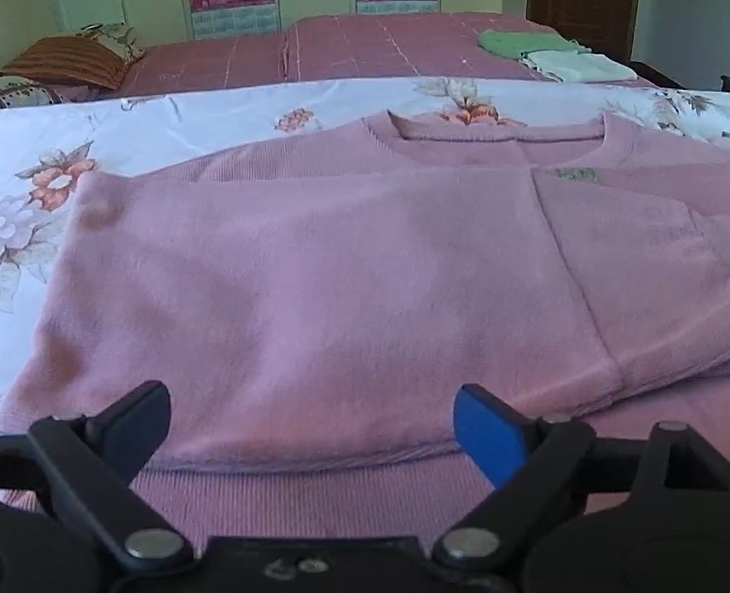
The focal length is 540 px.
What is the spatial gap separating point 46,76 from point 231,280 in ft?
4.79

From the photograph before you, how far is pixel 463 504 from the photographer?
15.5cm

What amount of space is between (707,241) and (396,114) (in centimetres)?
23.4

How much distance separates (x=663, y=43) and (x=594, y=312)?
11.579 ft

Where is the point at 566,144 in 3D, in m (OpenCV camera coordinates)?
(0.141, -0.103, 0.344)

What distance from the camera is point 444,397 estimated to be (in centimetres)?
18.4

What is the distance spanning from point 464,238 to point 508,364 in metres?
0.07

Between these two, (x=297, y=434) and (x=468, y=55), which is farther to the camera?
(x=468, y=55)

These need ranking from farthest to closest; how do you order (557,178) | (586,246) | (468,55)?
(468,55) → (557,178) → (586,246)

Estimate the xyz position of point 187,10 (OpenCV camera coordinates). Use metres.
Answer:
(-0.763, -1.257, 2.032)

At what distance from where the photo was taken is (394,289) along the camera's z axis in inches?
8.93

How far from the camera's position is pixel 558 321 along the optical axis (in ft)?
0.69

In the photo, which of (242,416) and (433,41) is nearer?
(242,416)

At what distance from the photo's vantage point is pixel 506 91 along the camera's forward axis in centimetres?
41.1

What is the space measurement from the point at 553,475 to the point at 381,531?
8.3cm

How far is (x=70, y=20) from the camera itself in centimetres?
192.5

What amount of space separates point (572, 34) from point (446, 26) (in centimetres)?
171.3

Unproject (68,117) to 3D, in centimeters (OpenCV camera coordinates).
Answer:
(-24.6, -14.8, 38.0)

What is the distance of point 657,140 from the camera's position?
35.0 centimetres

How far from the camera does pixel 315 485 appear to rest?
0.527 feet

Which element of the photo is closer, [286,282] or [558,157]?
[286,282]

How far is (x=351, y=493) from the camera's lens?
6.24 inches

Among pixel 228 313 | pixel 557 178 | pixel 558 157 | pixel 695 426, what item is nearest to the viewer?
pixel 695 426
